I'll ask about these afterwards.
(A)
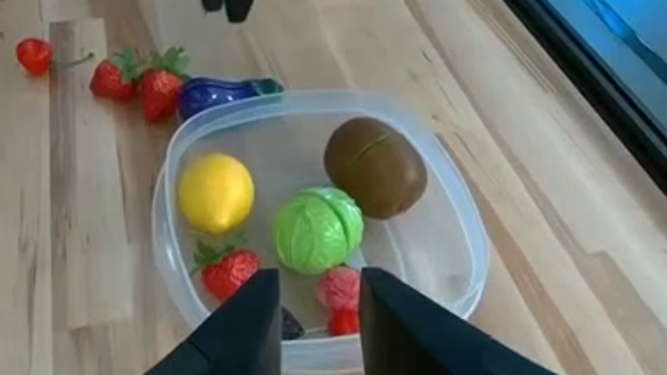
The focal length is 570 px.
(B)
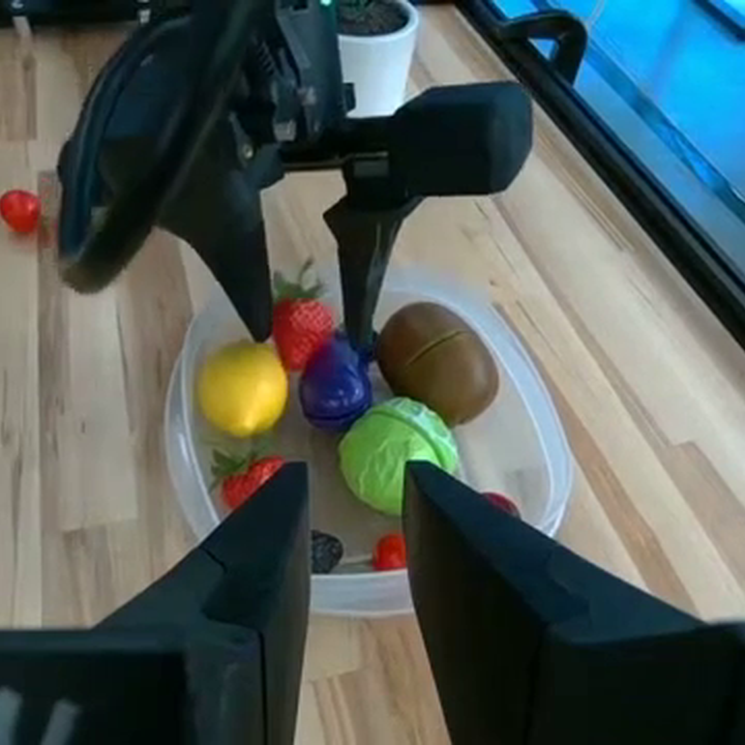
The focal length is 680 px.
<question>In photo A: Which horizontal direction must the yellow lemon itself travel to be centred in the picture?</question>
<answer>right</answer>
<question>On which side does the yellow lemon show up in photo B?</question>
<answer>left</answer>
